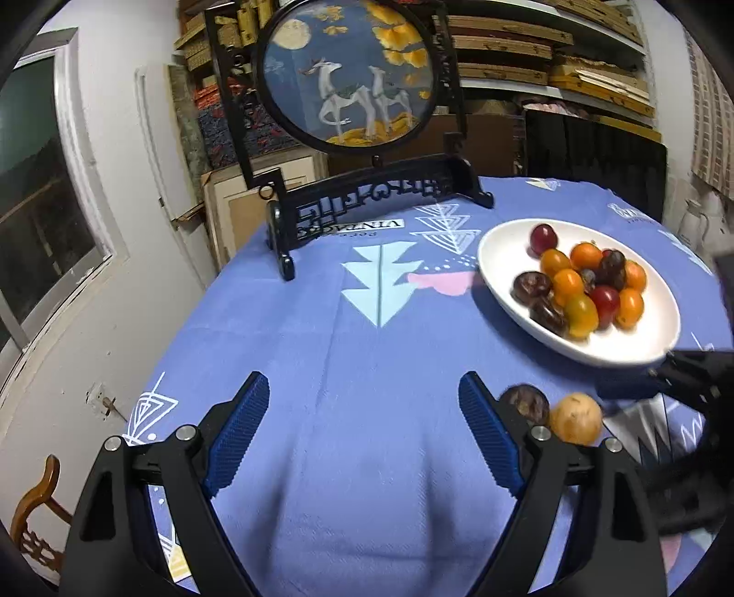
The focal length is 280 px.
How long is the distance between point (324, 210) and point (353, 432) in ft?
1.10

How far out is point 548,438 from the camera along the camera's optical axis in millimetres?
64

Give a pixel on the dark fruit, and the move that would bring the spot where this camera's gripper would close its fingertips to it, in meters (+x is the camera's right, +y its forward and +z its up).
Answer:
(528, 404), offset (0.108, 0.022, -0.032)

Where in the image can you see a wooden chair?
[25,507]

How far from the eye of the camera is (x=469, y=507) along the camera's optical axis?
0.414 ft

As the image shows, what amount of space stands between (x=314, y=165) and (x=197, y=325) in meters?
0.98

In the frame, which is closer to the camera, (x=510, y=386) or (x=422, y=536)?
(x=422, y=536)

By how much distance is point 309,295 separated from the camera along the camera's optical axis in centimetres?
32.2

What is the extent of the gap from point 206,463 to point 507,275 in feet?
0.99

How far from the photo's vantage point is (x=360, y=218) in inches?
17.99

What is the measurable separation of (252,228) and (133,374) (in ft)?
2.82

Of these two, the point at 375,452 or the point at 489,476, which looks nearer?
the point at 489,476

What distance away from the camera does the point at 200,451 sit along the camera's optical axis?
2.52 inches

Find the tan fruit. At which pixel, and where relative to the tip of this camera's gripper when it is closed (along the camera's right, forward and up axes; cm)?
(575,417), offset (13.2, -0.3, -3.7)

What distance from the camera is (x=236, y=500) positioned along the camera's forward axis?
0.469ft

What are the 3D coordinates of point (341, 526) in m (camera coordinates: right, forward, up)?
(-0.013, 0.128, -0.134)

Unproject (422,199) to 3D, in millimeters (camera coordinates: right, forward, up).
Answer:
(111, 492, 191)

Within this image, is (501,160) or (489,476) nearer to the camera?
(489,476)

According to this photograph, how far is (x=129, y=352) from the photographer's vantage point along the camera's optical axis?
0.82 m

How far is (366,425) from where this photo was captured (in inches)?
7.34
